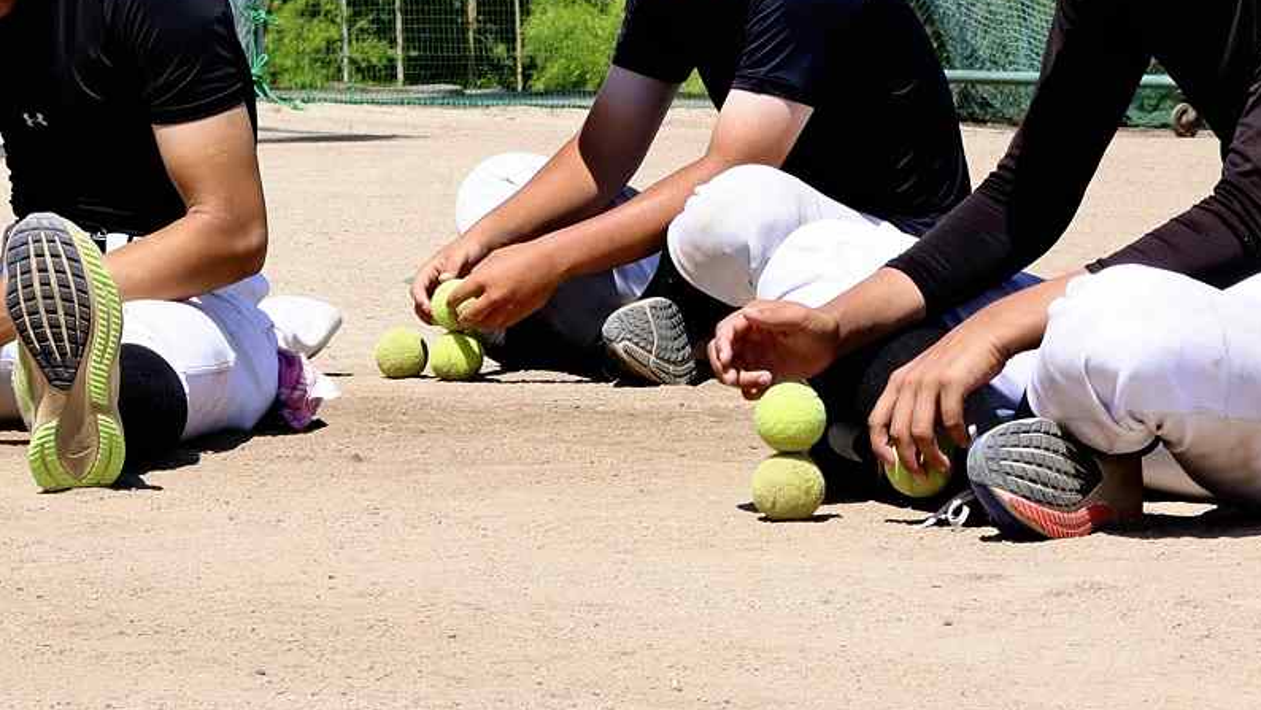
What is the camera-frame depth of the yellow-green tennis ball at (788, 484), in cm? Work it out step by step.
Opposite edges: (749, 487), (826, 487)
True size across the view ≈ 11.6 cm
Apparent size = 826 − 749 = 77 px
Focal length ≈ 2580 px
Distance = focal length × true size ÷ apparent size = 2580 × 11.6 ÷ 77 = 388.7 cm
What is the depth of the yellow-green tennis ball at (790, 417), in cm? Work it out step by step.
Opposite edges: (752, 417), (827, 418)
True size across the view ≈ 11.4 cm
Apparent size = √((827 − 752)² + (418 − 417)²) = 75 px
Distance = focal length × true size ÷ apparent size = 2580 × 11.4 ÷ 75 = 392.2 cm
